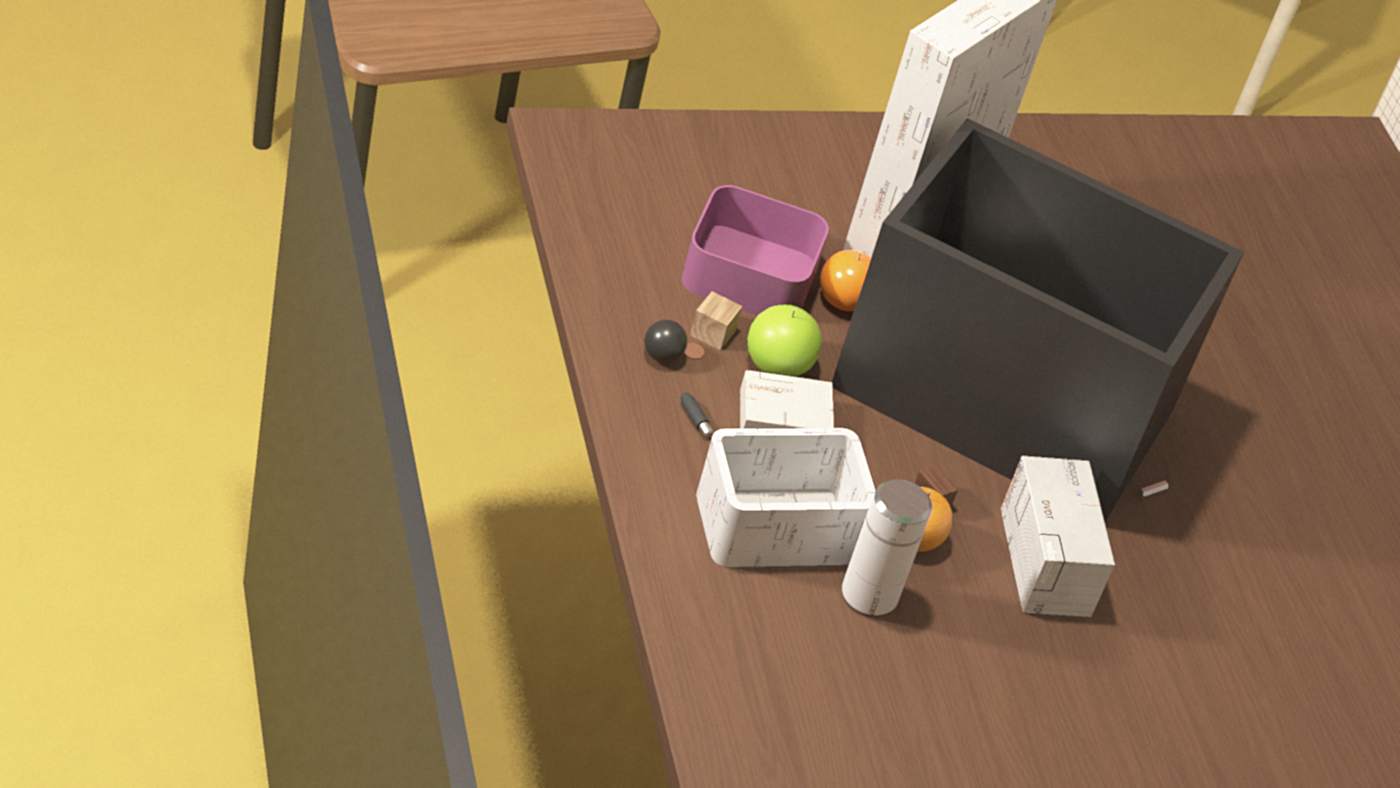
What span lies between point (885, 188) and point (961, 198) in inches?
3.02

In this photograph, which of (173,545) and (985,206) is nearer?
(985,206)

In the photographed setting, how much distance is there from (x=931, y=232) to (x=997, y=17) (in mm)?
226

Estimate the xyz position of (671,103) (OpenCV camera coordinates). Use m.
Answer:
(-0.045, -0.456, 4.161)

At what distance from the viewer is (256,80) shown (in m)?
4.009

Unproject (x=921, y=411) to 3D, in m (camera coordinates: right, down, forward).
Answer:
(0.216, 0.017, 2.583)

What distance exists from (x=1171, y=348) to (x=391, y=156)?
1.792m

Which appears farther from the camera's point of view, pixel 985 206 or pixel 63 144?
pixel 63 144

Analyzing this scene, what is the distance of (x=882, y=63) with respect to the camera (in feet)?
14.242

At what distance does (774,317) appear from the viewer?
8.473ft

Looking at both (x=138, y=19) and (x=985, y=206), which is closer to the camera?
(x=985, y=206)

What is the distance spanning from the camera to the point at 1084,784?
232.7cm

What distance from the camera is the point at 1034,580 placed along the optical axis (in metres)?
2.431

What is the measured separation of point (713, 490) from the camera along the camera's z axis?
2426mm

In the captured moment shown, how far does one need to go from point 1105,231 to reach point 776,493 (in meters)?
0.421

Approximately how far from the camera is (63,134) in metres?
3.842

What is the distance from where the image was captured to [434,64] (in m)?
3.384
